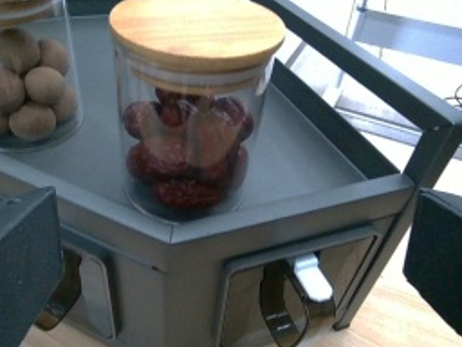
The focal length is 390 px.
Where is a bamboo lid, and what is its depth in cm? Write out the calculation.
Pixel: (197, 33)
Endpoints: (112, 33), (284, 33)
Size in pixels = 284 − 112 = 172 px
Real size ≈ 5.7 cm
Distance = focal length × real size ÷ size in pixels = 390 × 5.7 ÷ 172 = 12.9 cm
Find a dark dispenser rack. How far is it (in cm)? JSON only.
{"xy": [163, 277], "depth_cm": 14.7}
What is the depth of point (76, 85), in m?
0.198
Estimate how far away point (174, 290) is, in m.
0.153
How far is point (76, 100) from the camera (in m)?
0.199
